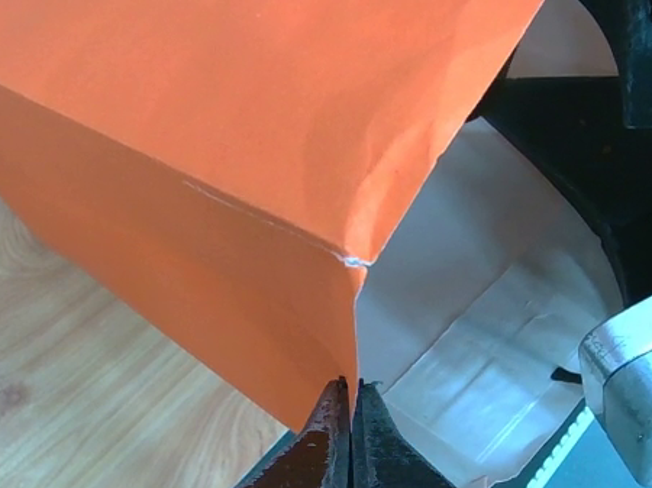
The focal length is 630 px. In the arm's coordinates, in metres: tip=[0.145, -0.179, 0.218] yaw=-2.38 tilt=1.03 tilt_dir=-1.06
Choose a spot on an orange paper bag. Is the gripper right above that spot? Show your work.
Orange paper bag: at (203, 113)
Going straight down, the gripper lands at: (199, 379)
Gap right in the image ≈ -0.039 m
Gap up in the image ≈ 0.056 m
Image right, in the arm's axes = (cos(yaw), sin(yaw)) = (cos(-2.38), sin(-2.38)) = (-0.724, -0.690)
Image up, in the arm's axes = (-sin(yaw), cos(yaw)) = (0.690, -0.724)
Move = gap right × image right + gap up × image up = -0.039 × (-0.724, -0.690) + 0.056 × (0.690, -0.724) = (0.067, -0.014) m
Goal = tip + move = (0.145, -0.179) + (0.067, -0.014) = (0.212, -0.193) m
Distance to move = √(0.067² + (-0.014)²) = 0.068 m
Lined up (within 0.02 m)? 0.068 ≥ 0.02, so no
